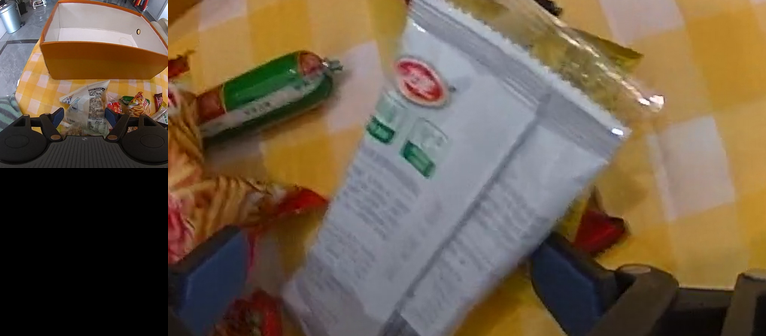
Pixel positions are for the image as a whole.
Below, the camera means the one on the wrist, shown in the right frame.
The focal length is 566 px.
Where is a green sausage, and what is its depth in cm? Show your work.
Position in the image: (264, 95)
Opposite edges: (256, 67), (280, 120)
Span in the image = sqrt((280 - 256)^2 + (120 - 67)^2) = 58 px
True span ≈ 2.2 cm
Depth = focal length * true span / span in the image = 566 * 2.2 / 58 = 21.5 cm
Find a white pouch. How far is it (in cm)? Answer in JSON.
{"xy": [460, 162], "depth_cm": 14.2}
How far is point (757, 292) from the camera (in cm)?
7.5
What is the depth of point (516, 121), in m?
0.13
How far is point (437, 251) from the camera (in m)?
0.15
